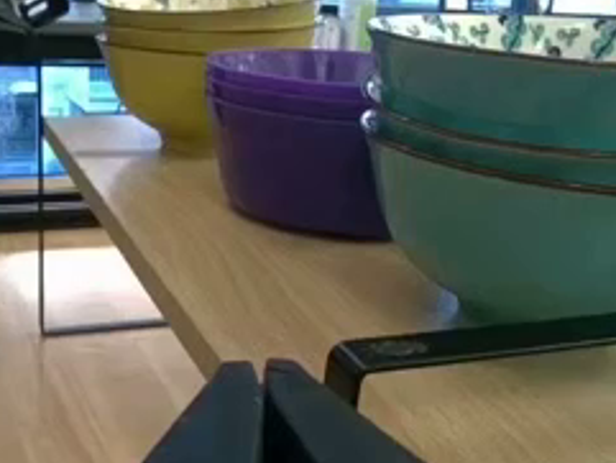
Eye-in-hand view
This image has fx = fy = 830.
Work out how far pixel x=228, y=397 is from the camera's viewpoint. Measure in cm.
I'd say 9.0 centimetres.
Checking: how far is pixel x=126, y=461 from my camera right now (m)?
Looks like 0.415 metres.
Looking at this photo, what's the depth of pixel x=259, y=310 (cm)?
That's 25.6 centimetres.
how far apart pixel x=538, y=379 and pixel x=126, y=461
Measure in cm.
My estimate is 26.0 centimetres.
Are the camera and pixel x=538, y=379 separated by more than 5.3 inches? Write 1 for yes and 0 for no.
1
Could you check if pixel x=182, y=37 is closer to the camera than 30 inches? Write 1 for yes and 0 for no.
1
